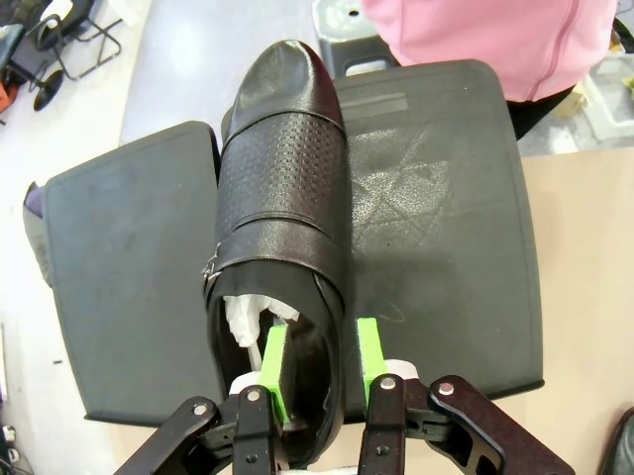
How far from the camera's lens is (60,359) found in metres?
1.432

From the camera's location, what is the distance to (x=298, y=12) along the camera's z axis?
1.619 meters

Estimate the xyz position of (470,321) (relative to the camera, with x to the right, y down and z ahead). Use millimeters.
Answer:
(105, 54, 235)

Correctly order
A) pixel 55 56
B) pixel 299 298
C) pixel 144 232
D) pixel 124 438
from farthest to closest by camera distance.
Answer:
1. pixel 55 56
2. pixel 124 438
3. pixel 144 232
4. pixel 299 298

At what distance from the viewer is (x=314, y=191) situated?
18.1 centimetres

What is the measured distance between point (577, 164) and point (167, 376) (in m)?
0.451

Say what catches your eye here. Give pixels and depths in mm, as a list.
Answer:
- glossy black shoe (282,189): 178 mm
- matte black stand (436,228): 236 mm

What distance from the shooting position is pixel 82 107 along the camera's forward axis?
177.6 cm

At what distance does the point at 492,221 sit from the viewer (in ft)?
0.754

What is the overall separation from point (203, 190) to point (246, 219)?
0.100m

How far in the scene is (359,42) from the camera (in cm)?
96.6

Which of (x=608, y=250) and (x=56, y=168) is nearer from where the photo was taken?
(x=608, y=250)

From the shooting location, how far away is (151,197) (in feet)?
0.874

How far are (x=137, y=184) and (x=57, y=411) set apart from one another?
1.893 m

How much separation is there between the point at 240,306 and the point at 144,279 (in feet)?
0.461

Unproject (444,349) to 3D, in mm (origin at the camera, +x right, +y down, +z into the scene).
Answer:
(88, 75, 239)

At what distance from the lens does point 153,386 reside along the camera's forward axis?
277 millimetres

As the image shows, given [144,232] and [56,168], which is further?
[56,168]
